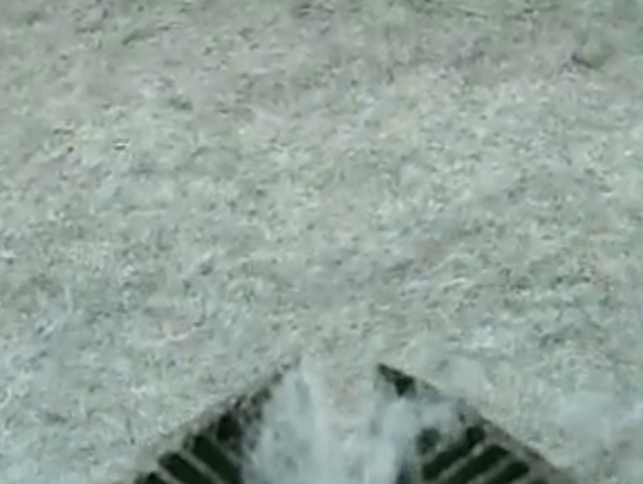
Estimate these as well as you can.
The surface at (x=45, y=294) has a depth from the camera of 226 millimetres.
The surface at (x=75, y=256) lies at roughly 231 millimetres from the camera.
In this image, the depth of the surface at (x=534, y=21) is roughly 267 millimetres.
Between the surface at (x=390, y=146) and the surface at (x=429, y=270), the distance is 36 millimetres.
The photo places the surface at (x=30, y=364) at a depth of 217 millimetres.
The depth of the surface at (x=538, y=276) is 223 millimetres.
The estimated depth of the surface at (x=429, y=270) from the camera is 225 millimetres.
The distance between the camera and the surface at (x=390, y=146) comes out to 245 millimetres.
